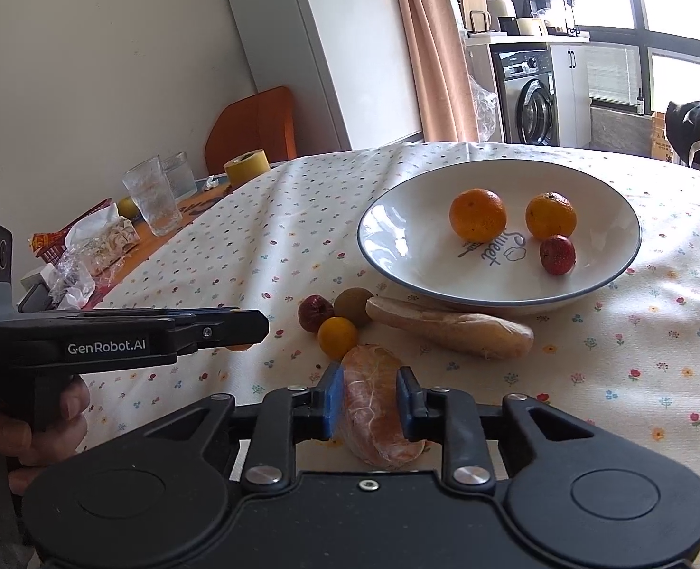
Distance of the floral tablecloth seen at <643, 355> from the lens?
~145 mm
Distance of the spot at pixel <609, 101> from the lens?
~1859 mm
Distance of the spot at pixel <267, 60> from the lens?
~1116 mm
Distance of the spot at pixel <152, 374> from the lens?
~253 mm
Distance of the spot at pixel <480, 292> from the lens?
~221 mm
Distance of the spot at pixel <435, 45> from the lens?
~1030 mm
